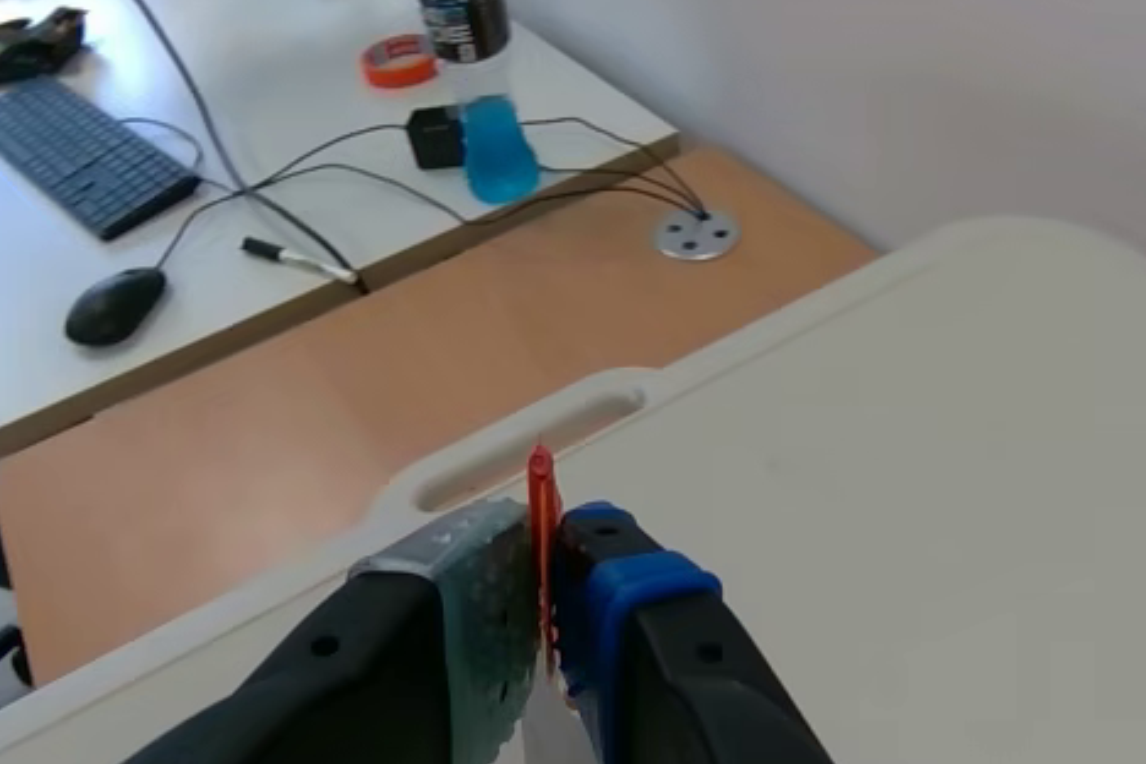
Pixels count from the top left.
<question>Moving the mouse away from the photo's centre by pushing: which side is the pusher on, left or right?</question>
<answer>right</answer>
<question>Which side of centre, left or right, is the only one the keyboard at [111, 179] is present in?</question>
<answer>left</answer>
